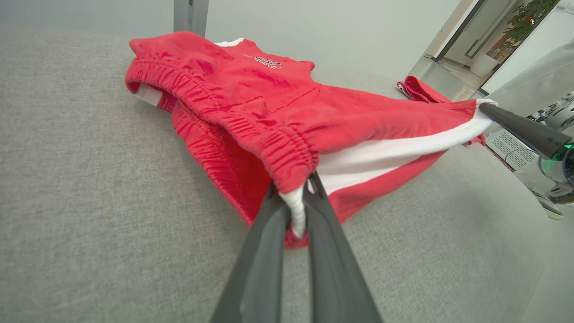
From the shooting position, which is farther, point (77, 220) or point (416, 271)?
point (416, 271)

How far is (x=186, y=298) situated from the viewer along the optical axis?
0.352 ft

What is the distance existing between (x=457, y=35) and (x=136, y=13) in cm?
448.6

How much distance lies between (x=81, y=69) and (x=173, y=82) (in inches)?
4.87

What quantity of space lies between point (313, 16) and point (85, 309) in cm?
76.7

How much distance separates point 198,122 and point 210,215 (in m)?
0.059

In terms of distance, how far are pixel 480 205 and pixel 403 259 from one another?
0.615 ft

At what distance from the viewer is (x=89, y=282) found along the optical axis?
9.7 cm

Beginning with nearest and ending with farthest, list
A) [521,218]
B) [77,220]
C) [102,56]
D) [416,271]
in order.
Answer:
1. [77,220]
2. [416,271]
3. [102,56]
4. [521,218]

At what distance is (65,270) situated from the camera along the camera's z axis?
0.096 meters

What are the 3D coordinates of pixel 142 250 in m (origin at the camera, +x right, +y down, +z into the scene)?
(-0.076, 0.051, 0.113)

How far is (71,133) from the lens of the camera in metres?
0.142

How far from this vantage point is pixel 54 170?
0.122m

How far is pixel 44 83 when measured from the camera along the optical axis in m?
0.163

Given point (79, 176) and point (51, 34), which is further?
point (51, 34)

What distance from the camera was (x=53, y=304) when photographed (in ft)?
0.287

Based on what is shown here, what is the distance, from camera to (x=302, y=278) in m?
0.134

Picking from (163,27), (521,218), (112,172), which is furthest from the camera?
(163,27)

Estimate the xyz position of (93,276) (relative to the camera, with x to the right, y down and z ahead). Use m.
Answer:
(-0.092, 0.059, 0.099)

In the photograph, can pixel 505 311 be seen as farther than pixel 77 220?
Yes

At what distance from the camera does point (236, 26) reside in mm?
591

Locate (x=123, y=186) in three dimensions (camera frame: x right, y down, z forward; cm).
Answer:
(-9.9, 2.0, 13.1)

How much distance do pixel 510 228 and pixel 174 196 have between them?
0.392m
